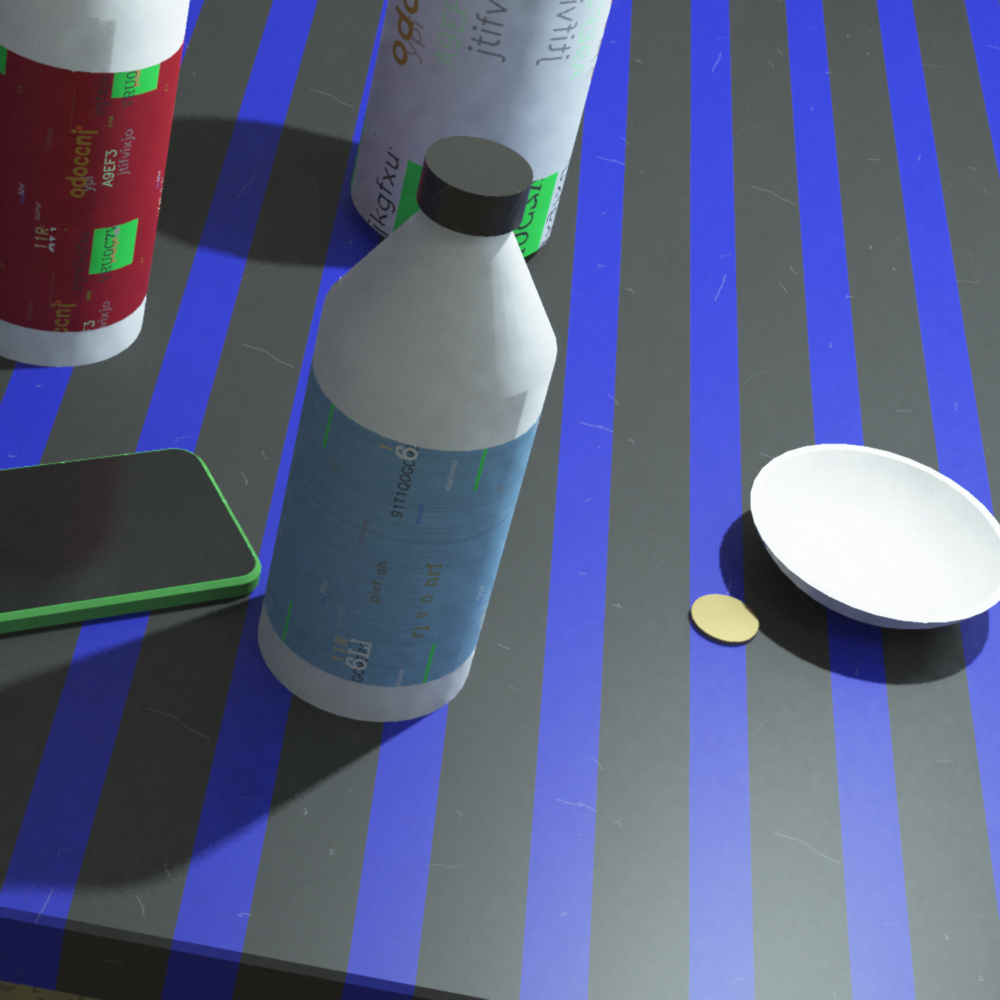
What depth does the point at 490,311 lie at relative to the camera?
662 millimetres

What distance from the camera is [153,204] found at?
82.7 cm

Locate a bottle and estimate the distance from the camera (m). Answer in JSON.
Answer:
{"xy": [411, 449], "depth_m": 0.673}

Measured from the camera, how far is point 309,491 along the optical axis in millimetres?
701

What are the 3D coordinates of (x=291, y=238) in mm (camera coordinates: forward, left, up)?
(936, 81, 101)

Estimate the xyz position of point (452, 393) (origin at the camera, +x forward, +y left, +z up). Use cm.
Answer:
(66.2, 1.3, 2.9)

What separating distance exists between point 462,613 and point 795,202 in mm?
382

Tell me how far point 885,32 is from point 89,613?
0.608 meters

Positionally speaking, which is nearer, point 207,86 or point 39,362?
point 39,362

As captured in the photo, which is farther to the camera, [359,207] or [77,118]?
[359,207]

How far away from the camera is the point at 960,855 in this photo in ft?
2.452

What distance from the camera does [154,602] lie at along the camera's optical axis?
752 millimetres

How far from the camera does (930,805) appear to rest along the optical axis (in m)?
0.762

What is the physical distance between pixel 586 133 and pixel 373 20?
0.117 m

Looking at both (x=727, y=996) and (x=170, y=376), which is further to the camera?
(x=170, y=376)

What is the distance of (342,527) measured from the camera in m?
0.696

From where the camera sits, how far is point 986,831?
0.758 meters

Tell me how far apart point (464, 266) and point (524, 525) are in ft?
0.613
